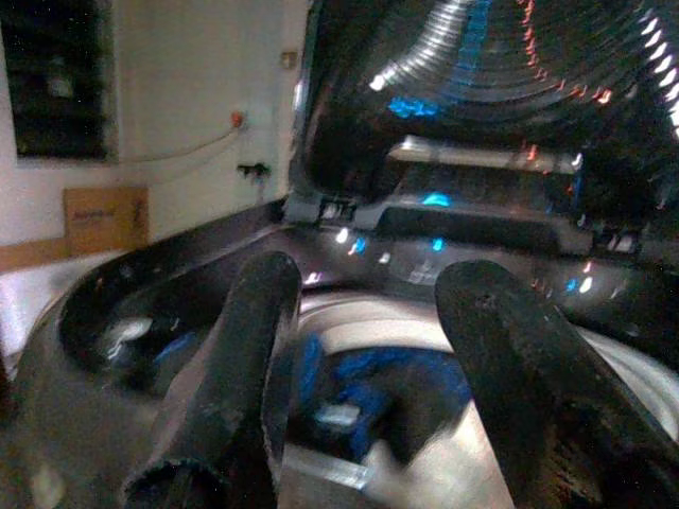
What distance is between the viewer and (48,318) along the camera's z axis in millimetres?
279

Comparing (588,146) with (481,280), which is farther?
(588,146)

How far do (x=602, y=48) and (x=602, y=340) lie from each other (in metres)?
0.30

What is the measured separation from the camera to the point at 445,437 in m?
0.19

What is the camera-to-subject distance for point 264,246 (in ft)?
1.71

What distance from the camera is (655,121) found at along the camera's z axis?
416mm

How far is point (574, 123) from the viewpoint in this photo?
441mm

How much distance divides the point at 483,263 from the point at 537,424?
0.04 metres

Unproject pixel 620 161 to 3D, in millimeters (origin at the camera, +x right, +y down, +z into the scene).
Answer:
(288, -89, 439)

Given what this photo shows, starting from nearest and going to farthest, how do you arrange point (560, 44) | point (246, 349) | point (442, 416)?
point (246, 349) < point (442, 416) < point (560, 44)

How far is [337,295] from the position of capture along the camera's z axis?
0.56m

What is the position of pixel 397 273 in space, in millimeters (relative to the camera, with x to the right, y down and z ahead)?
(74, 32, 549)

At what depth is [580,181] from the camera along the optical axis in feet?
1.52

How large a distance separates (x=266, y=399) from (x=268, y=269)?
0.03 meters

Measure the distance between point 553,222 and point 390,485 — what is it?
0.40 meters

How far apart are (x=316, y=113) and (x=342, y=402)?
400 mm

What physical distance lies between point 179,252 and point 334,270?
21.9cm

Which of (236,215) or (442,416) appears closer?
(442,416)

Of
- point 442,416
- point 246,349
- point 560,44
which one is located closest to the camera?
point 246,349

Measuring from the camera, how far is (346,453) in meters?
0.19

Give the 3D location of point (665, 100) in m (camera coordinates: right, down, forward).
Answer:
(0.313, -0.142, 0.410)

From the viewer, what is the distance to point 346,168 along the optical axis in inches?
20.94

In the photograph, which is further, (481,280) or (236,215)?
(236,215)
